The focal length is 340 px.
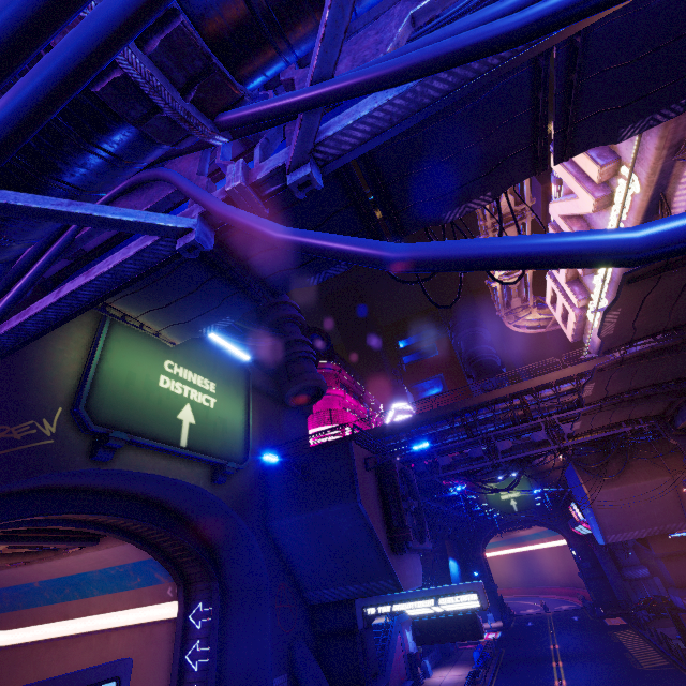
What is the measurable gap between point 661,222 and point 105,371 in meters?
13.4

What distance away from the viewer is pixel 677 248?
41.4 inches

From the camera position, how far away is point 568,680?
24828mm

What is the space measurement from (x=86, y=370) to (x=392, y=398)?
6455 cm

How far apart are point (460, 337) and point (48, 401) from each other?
69.1 meters

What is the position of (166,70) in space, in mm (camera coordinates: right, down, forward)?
(-1111, -1720, 2162)

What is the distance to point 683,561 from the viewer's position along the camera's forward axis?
2578 centimetres

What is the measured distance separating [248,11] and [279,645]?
63.4 feet

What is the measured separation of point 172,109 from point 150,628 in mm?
23216

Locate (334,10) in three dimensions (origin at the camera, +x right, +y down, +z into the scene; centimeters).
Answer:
(-4, -179, 185)

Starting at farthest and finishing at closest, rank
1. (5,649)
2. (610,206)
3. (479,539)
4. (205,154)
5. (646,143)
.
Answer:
(479,539), (5,649), (610,206), (646,143), (205,154)

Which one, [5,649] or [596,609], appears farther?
[596,609]

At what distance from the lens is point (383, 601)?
14.0m

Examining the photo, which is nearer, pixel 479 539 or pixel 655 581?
pixel 655 581

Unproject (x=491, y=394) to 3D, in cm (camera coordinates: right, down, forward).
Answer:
(1238, 433, 2859)

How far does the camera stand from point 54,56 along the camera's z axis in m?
1.31

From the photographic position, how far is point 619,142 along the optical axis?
817 centimetres

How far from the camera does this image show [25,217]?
99.7 inches

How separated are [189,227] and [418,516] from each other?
811 inches

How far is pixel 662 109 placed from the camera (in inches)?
304

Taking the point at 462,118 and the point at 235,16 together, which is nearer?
the point at 235,16

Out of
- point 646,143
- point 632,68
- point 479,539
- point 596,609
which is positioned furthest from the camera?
point 479,539

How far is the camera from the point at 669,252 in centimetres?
106
